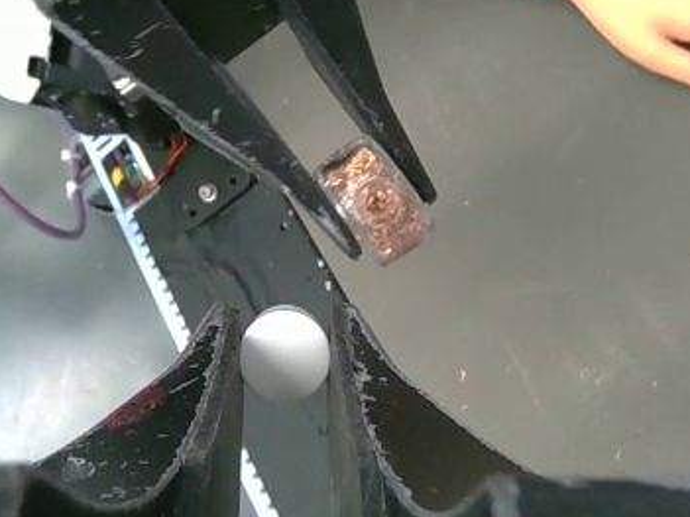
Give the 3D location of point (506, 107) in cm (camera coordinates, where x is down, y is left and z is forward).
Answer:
(-9.9, -10.4, 49.9)

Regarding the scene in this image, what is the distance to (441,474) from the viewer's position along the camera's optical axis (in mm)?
73

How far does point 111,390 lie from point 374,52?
1.052ft

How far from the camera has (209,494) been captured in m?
0.065

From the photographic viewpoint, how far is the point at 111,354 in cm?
59.2

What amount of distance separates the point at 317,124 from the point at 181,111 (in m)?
0.361

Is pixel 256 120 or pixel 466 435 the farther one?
pixel 256 120

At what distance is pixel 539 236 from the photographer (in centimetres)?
48.2

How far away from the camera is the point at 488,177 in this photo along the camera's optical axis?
19.62 inches

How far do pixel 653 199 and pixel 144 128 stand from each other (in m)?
0.342

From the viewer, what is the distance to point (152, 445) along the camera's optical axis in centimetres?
8.1

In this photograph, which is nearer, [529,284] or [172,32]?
[172,32]

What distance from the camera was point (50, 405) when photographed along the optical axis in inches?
23.91

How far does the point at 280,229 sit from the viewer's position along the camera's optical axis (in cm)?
54.9

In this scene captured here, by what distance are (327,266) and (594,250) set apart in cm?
17.4

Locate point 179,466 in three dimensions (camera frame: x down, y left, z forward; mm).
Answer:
(20, 16, 75)

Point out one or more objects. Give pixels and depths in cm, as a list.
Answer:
- small white round cap [286,350]: 12.8 cm
- bottle [374,201]: 20.9 cm
